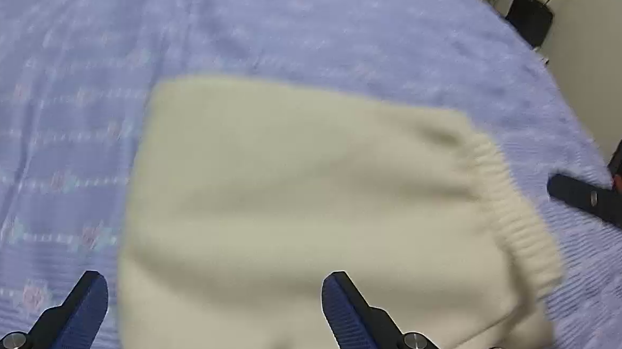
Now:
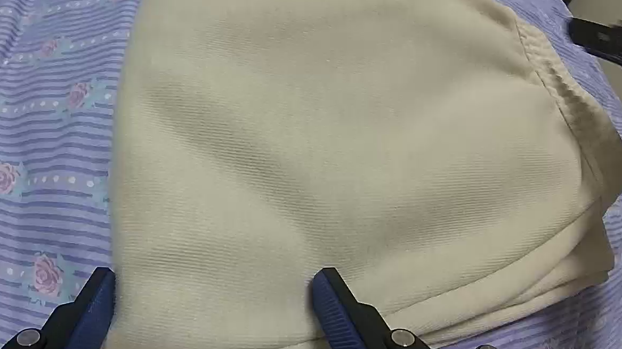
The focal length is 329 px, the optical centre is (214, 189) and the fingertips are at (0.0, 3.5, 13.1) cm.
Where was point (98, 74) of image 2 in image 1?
[104, 218]
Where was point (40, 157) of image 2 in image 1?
[62, 285]
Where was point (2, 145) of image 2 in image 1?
[27, 268]
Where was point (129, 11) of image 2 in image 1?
[126, 153]
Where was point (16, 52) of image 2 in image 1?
[29, 178]
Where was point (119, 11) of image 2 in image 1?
[117, 150]
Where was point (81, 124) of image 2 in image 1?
[94, 264]
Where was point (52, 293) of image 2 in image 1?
out of view
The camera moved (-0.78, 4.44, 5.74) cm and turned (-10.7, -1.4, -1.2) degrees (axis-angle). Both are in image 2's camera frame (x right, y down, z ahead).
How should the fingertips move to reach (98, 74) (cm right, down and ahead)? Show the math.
Match in image 1: (104, 218)
Lens distortion: too large to triangulate
Estimated depth ≈ 18.1 cm
Right of the camera ≈ -7.0 cm
Down from the camera ≈ -6.9 cm
Offset = (right, down, depth) - fingertips = (-7.0, -6.9, 18.1) - (0.0, 3.5, 13.1) = (-7.0, -10.4, 5.0) cm
Between the fingers? no
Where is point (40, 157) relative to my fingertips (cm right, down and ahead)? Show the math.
Match in image 1: (62, 285)
Lens distortion: too large to triangulate
Estimated depth ≈ 16.5 cm
Right of the camera ≈ -9.7 cm
Down from the camera ≈ -1.8 cm
Offset = (right, down, depth) - fingertips = (-9.7, -1.8, 16.5) - (0.0, 3.5, 13.1) = (-9.7, -5.3, 3.4) cm
Between the fingers? no
